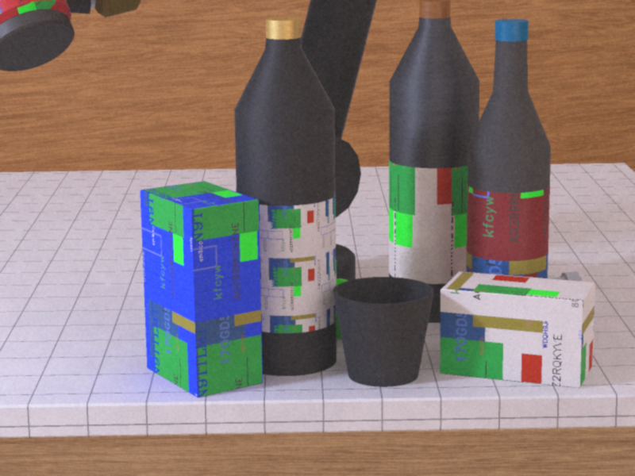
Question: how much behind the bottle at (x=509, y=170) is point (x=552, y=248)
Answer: 1.3 feet.

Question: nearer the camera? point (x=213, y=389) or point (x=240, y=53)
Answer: Point (x=213, y=389).

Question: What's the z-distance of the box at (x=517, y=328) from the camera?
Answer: 4.4 feet.

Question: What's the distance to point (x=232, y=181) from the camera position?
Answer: 7.1 feet.

